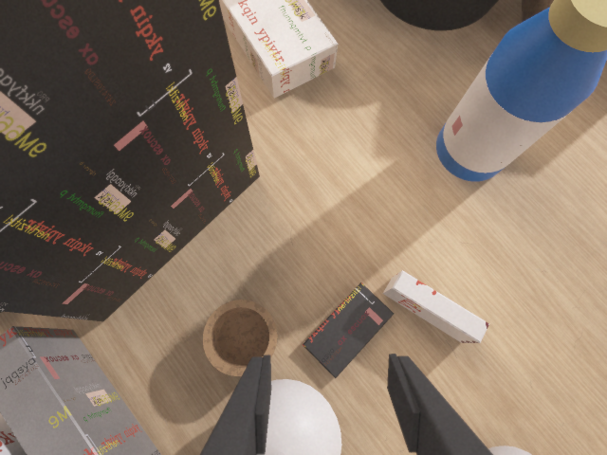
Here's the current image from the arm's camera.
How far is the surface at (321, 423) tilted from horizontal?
50°.
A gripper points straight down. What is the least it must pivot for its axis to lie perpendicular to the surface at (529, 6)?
90°.
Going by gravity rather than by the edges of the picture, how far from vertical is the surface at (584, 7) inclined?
90°.
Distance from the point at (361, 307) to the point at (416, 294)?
3 centimetres.
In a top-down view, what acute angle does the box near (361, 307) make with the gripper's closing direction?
45°.
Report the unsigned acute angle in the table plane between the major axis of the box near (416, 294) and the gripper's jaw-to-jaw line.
33°.
